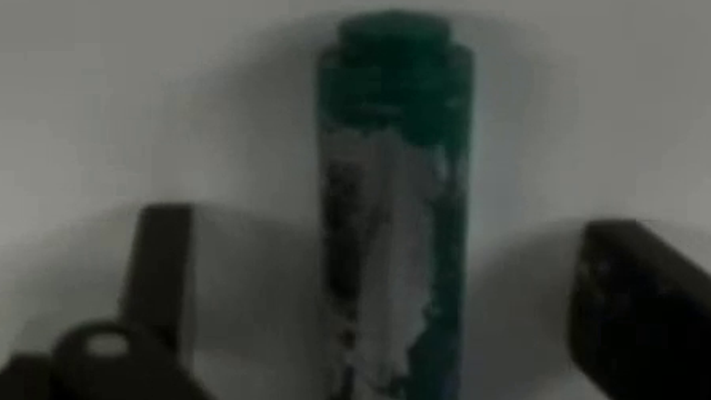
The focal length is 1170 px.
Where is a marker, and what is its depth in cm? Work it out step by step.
Location: (396, 262)
Edges: (324, 266), (464, 266)
Apparent size = 464 - 324 = 140 px
Actual size: about 1.8 cm
Distance = focal length * actual size / apparent size = 1170 * 1.8 / 140 = 15.0 cm
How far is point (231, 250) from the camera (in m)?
0.165
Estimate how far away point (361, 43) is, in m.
0.146
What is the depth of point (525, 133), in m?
0.159
